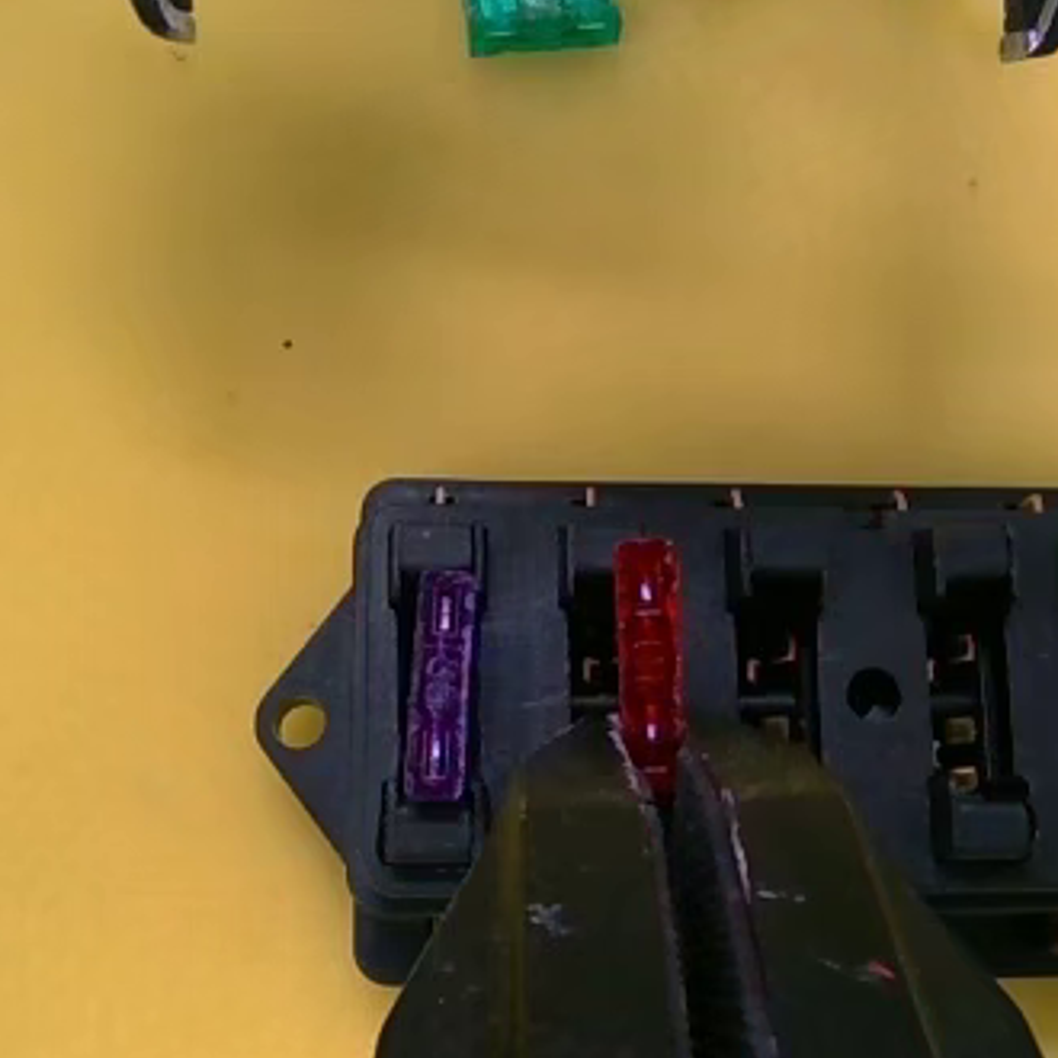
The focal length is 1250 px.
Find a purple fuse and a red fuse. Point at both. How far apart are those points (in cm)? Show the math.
Purple fuse: pixel (447, 613), depth ≈ 10.9 cm
Red fuse: pixel (646, 565), depth ≈ 10.5 cm
Offset across the image ≈ 1.8 cm
Depth offset = 10.9 - 10.5 = 0.4 cm
Straight-line distance = sqrt(offset across the image^2 + depth offset^2) = sqrt(1.8^2 + 0.4^2) = 1.8 cm
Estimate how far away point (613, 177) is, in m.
0.143
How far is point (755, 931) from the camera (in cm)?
6.7
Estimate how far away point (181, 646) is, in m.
0.127
